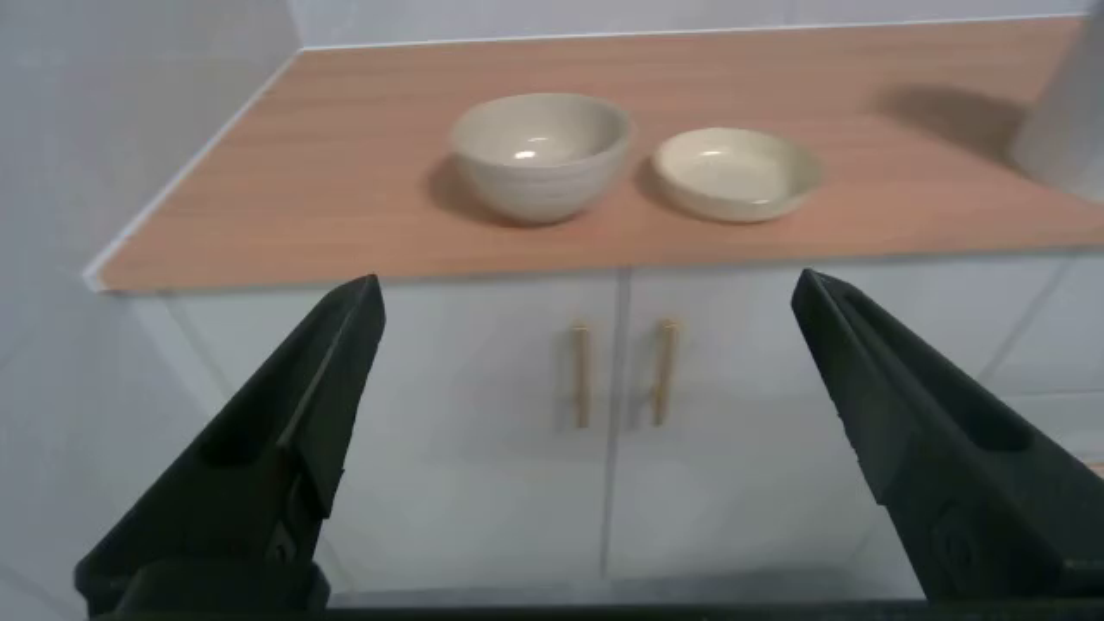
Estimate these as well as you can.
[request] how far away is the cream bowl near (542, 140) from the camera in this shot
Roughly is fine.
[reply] approximately 51 cm
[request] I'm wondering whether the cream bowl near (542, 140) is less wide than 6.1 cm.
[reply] no
